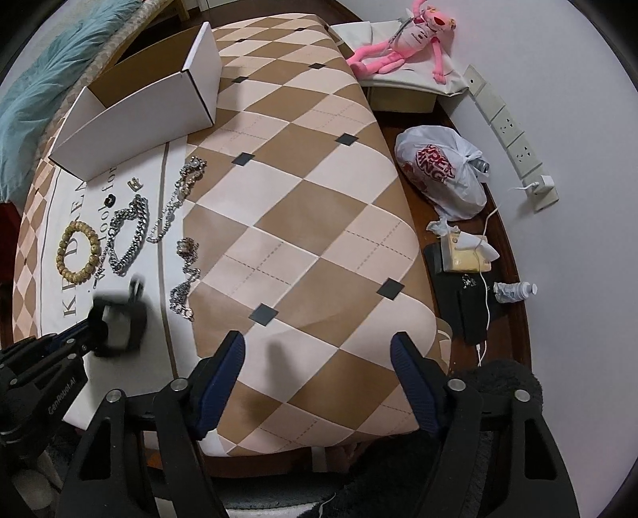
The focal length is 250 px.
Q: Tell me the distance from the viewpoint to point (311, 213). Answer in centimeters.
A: ~16.3 centimeters
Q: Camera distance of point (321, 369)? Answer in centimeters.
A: ~14.5 centimeters
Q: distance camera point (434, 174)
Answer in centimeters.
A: ~48.7 centimeters
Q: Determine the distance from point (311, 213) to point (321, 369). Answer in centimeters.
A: ~10.2 centimeters
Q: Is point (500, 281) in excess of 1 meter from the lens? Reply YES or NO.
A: NO
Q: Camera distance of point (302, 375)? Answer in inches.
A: ~5.7 inches
